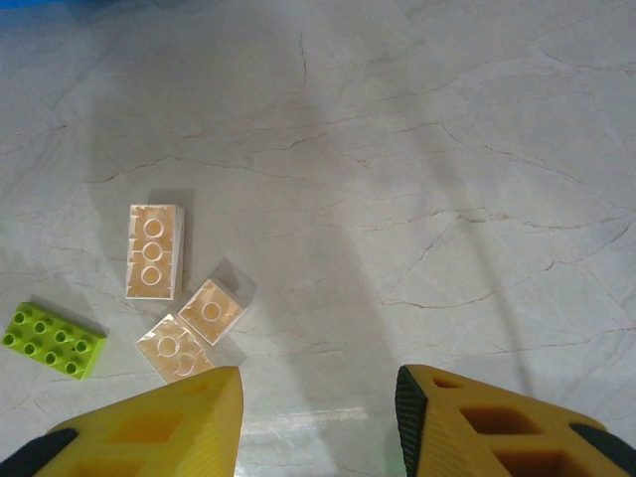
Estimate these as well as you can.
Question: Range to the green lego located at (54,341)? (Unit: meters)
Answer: The camera is 0.268 m from the green lego located at (54,341).

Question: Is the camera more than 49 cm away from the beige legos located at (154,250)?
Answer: no

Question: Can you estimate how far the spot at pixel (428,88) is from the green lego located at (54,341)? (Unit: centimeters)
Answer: 32.4 cm

